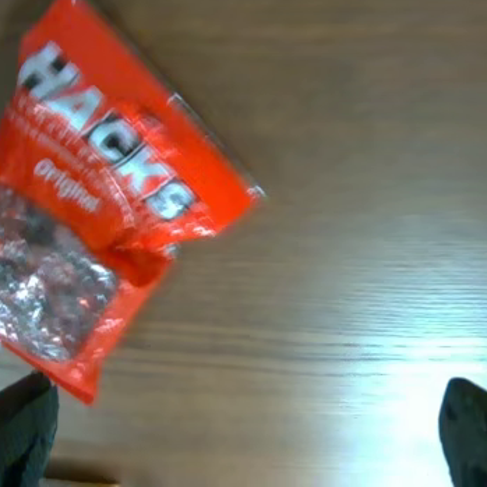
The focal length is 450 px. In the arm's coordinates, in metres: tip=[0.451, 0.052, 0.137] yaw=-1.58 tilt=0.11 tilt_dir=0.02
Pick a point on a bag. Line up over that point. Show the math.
Bag: pixel (108, 182)
Where the gripper would land: (248, 218)
Gap right in the picture ≈ -0.061 m
Gap up in the picture ≈ 0.023 m
Picture right, in the arm's axes = (cos(yaw), sin(yaw)) = (cos(-1.58), sin(-1.58)) = (-0.009, -1.000)
Picture up, in the arm's axes = (-sin(yaw), cos(yaw)) = (1.000, -0.009)
Move = gap right × picture right + gap up × picture up = -0.061 × (-0.009, -1.000) + 0.023 × (1.000, -0.009) = (0.024, 0.061) m
Goal = tip + move = (0.451, 0.052) + (0.024, 0.061) = (0.475, 0.113) m
Distance to move = √(0.024² + 0.061²) = 0.066 m
Lined up before moving (within 0.02 m)? 0.066 ≥ 0.02, so no
